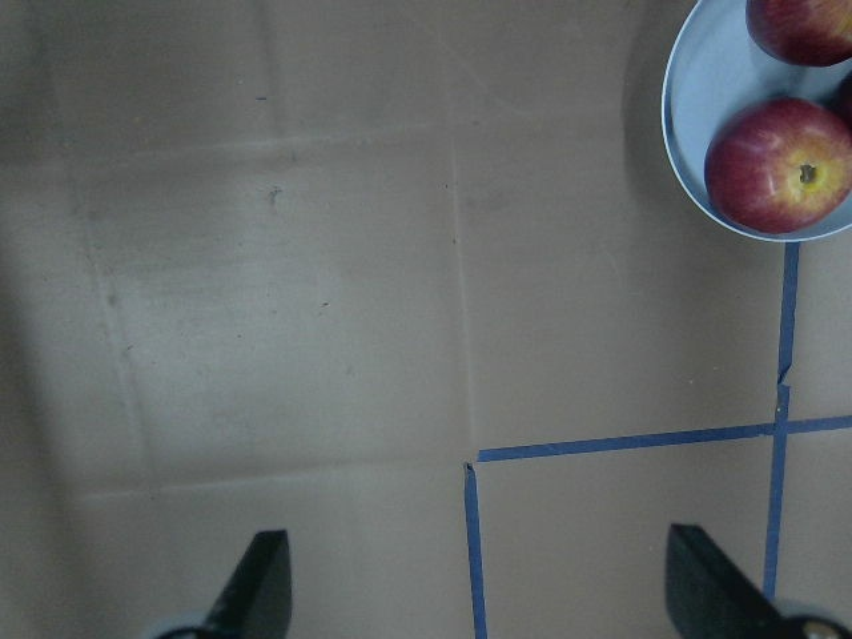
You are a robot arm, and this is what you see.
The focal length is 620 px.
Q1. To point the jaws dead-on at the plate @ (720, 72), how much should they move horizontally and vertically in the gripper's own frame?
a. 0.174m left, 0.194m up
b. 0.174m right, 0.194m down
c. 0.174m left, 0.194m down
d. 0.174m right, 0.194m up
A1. d

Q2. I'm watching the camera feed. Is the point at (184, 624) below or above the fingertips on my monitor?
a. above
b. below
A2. b

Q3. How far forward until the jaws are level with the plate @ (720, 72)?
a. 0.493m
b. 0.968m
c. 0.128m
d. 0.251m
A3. d

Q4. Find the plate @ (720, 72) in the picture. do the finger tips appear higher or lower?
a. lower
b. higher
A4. a

